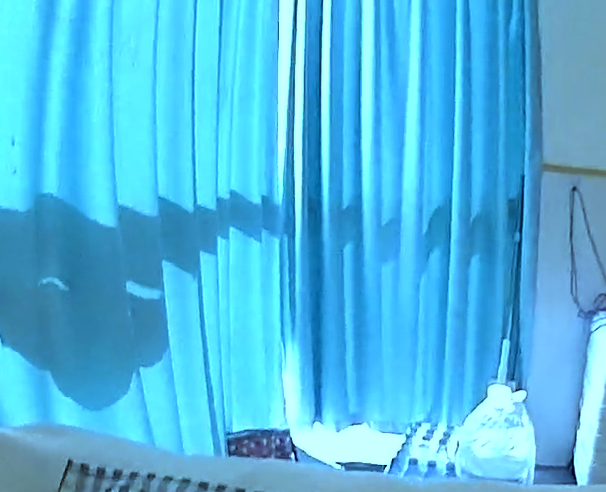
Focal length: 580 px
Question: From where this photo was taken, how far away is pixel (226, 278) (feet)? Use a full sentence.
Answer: Relative to the camera, pixel (226, 278) sits at a depth of 6.1 feet.

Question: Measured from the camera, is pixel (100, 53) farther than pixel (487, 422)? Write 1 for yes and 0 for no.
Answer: 0

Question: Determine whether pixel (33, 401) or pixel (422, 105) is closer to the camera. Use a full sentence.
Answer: Between pixel (33, 401) and pixel (422, 105), the one closer to the camera is pixel (33, 401).

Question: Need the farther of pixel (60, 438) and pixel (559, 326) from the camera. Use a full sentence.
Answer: Of pixel (60, 438) and pixel (559, 326), the one farther from the camera is pixel (559, 326).

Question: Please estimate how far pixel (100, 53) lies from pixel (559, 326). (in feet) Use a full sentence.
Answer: As the crow flies, pixel (100, 53) to pixel (559, 326) is 5.9 feet.

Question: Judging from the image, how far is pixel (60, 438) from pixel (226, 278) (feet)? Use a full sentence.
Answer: Measured point to point, pixel (60, 438) and pixel (226, 278) are 3.9 feet apart.

